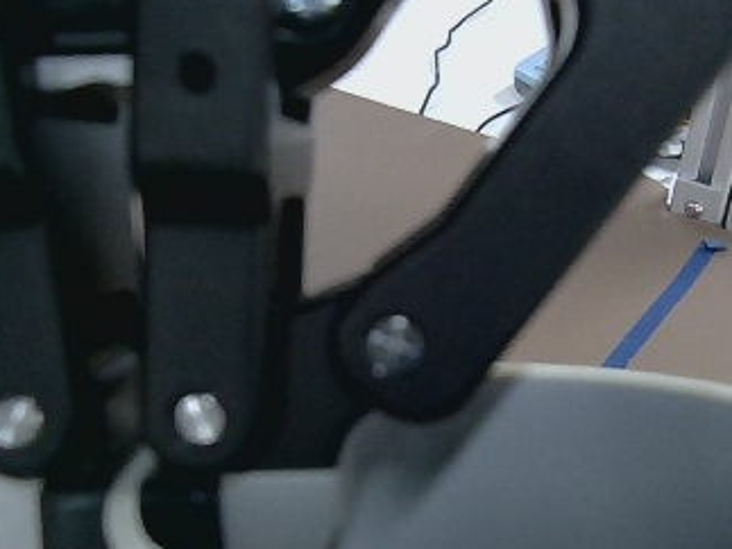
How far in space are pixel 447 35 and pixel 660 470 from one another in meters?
0.997

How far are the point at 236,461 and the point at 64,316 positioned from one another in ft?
0.072

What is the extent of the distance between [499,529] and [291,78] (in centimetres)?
8.5

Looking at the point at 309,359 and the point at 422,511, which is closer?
the point at 309,359

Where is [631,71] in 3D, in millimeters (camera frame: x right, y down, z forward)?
(22, -17, 89)

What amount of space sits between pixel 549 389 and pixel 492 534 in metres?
0.024

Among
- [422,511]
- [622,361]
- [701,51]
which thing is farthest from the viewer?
[622,361]

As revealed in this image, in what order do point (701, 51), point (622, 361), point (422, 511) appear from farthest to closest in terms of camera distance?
1. point (622, 361)
2. point (422, 511)
3. point (701, 51)

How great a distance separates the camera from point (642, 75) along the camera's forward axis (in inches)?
3.51

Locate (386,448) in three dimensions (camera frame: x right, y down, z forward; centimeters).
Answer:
(0.3, 2.5, 14.8)

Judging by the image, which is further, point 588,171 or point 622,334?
point 622,334

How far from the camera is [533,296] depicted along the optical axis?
9.4 centimetres

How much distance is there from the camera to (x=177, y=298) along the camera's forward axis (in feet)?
0.324

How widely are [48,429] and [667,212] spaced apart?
54.0 cm

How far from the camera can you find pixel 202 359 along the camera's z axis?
99mm

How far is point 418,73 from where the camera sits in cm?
103.2

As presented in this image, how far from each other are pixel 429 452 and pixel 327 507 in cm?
4.7

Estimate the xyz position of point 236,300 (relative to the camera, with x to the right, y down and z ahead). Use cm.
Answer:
(-1.2, 0.2, 9.8)

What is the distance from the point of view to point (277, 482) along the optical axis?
0.347 feet

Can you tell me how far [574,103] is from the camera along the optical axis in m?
0.090

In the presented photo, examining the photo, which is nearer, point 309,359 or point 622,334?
point 309,359

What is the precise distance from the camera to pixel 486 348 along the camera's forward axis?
96mm

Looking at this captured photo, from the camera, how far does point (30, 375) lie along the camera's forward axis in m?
0.103
